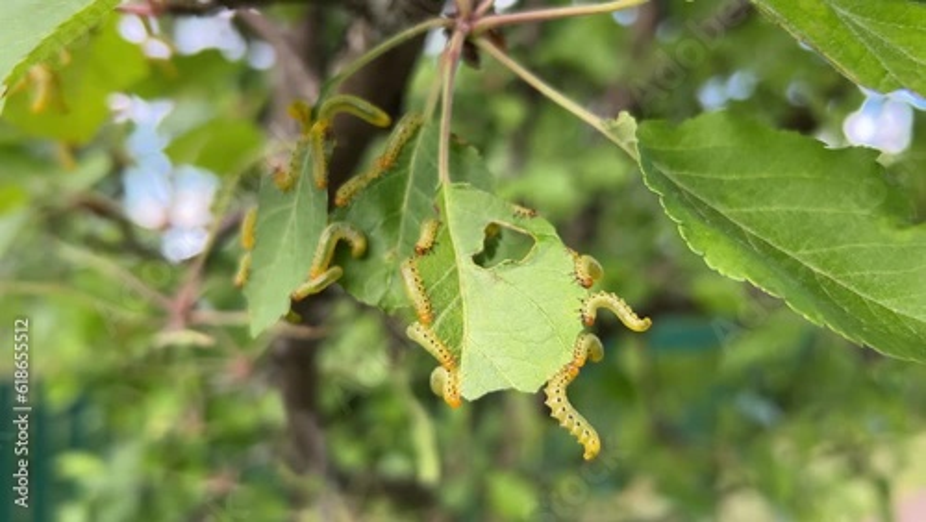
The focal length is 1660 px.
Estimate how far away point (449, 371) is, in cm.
24.6
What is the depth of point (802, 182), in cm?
26.3
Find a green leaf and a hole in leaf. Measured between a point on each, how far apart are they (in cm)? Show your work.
Green leaf: pixel (500, 295), depth ≈ 25.1 cm
Hole in leaf: pixel (502, 247), depth ≈ 26.8 cm
Difference across the image ≈ 0.7 cm
Depth difference = 26.8 − 25.1 = 1.7 cm
Straight-line distance = √(difference across the image² + depth difference²) = √(0.7² + 1.7²) = 1.8 cm
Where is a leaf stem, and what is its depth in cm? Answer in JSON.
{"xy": [552, 93], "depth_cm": 27.7}
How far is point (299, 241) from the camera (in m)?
0.278
